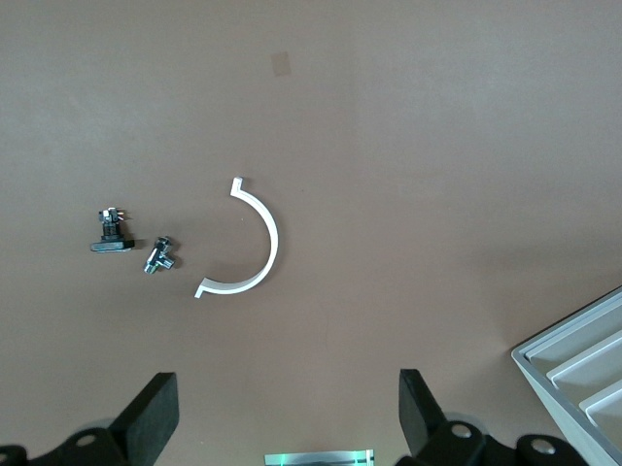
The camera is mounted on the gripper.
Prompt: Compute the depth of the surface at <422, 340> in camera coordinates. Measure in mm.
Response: 605

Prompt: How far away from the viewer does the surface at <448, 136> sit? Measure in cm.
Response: 53.0

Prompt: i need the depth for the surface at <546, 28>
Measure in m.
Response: 0.496

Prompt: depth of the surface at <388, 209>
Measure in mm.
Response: 556

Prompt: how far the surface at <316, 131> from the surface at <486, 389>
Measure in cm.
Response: 50.3

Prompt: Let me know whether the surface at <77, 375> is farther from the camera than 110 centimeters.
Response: no

